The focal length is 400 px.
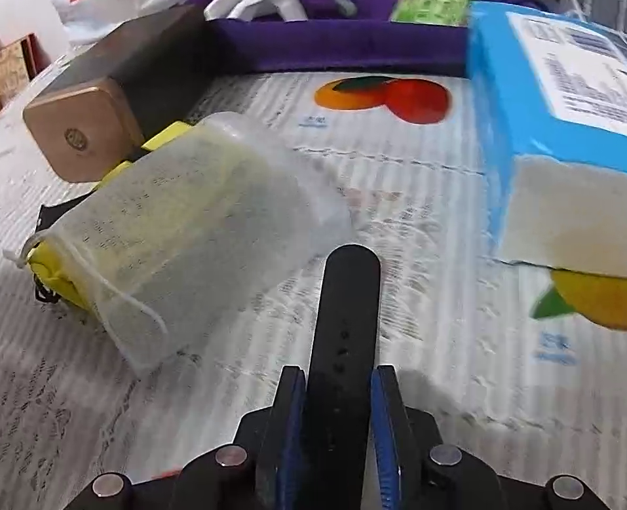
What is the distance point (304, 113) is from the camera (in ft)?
0.759

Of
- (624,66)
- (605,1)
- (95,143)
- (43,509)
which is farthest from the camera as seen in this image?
(605,1)

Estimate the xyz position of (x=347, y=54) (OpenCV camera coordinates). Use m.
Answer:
(0.021, -0.135, 0.247)

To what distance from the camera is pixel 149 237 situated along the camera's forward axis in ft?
0.443

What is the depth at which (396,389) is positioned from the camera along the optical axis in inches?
4.02

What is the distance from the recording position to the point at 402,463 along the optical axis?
0.242ft

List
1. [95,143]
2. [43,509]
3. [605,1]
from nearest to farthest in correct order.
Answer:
[43,509]
[95,143]
[605,1]

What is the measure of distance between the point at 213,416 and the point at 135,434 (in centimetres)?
3.1

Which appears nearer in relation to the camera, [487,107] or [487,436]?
[487,436]

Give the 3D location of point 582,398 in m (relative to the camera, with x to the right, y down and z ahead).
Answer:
(0.091, 0.048, 0.109)

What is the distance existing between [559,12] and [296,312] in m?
0.324

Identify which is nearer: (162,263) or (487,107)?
(162,263)

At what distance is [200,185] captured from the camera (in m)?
0.148

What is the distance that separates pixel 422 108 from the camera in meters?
0.221

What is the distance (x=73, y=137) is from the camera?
0.647ft

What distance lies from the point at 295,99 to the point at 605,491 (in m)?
0.256

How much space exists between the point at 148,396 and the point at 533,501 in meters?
0.127

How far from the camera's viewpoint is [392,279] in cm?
15.0

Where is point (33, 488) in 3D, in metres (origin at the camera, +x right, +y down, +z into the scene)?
(-0.114, 0.090, 0.111)

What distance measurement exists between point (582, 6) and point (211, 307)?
396mm

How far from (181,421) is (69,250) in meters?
0.072

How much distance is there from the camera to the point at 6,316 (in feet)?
0.547

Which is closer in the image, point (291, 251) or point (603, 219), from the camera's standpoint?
point (603, 219)
